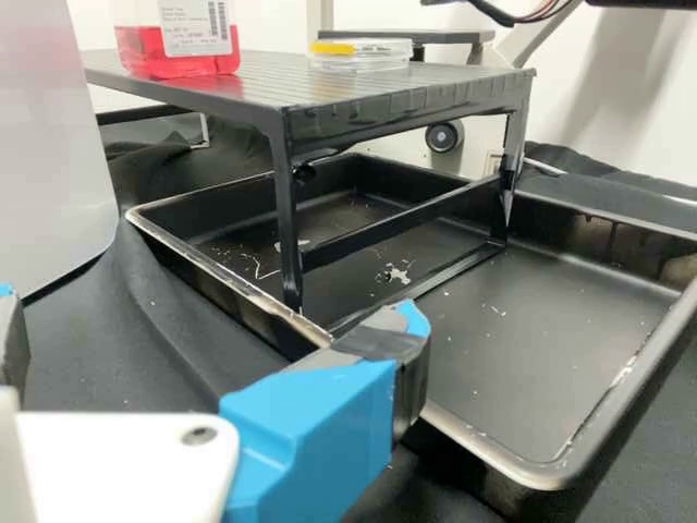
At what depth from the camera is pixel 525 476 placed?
172 millimetres

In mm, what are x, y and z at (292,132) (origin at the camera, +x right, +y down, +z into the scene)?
(-25, -61, 229)

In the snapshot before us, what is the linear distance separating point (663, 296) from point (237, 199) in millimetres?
351

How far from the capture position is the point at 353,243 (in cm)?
28.7

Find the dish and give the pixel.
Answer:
[359,52]

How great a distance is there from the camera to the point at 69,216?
1.178 ft

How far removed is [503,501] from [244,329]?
0.187 meters

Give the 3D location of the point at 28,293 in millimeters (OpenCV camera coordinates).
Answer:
(-222, 21, 346)

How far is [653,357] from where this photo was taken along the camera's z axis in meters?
0.225

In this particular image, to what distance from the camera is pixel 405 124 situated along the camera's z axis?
0.281 m

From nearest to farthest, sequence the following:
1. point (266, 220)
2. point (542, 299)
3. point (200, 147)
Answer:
point (542, 299)
point (266, 220)
point (200, 147)

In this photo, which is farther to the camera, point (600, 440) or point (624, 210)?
point (624, 210)

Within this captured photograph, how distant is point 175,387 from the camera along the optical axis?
26.7cm

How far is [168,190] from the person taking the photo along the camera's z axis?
0.556 meters

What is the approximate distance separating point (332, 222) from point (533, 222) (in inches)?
7.13

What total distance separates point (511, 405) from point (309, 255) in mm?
135

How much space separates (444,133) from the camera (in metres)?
0.517

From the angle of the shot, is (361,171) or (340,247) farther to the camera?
(361,171)
